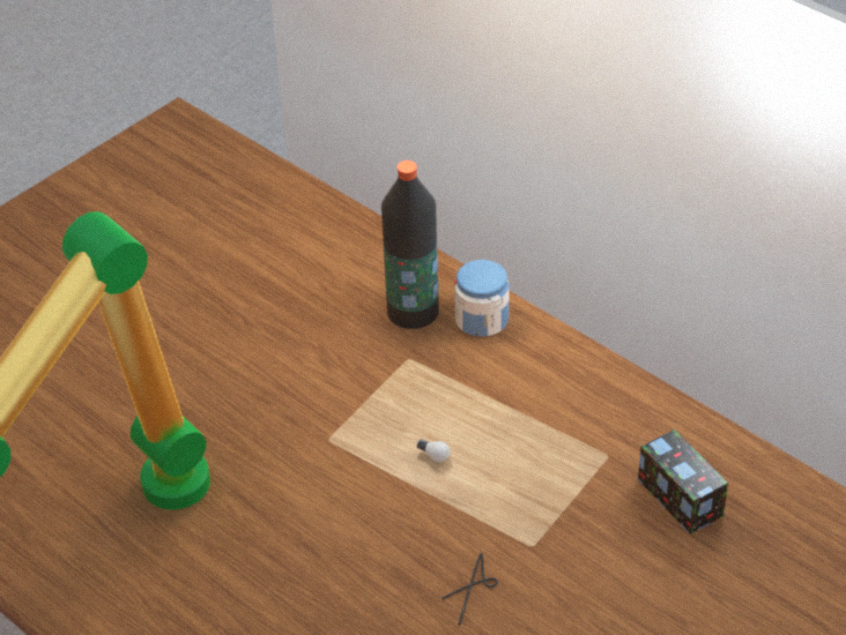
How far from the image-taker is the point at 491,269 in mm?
2947

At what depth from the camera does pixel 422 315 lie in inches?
117.22

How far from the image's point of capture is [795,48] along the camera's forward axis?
2687 mm

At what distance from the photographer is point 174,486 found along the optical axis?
8.893 ft

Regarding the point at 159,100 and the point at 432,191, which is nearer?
the point at 432,191

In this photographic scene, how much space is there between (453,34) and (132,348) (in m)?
1.033

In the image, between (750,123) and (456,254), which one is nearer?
(750,123)

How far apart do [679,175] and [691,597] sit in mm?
776

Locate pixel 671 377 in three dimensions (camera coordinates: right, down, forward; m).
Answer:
(0.461, 0.110, 3.324)

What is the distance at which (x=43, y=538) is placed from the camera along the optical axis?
2689 millimetres

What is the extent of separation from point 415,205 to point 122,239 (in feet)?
2.019

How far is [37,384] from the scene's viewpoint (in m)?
2.293

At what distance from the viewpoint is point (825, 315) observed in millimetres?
2951

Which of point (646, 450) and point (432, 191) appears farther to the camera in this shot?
point (432, 191)

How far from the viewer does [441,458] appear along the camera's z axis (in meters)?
2.758

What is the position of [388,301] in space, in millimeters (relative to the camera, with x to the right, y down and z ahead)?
(-58, -27, 2985)

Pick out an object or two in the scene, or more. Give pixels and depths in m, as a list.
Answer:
- jar (481,298): 2.915 m

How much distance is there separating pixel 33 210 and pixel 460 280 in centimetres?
83.8
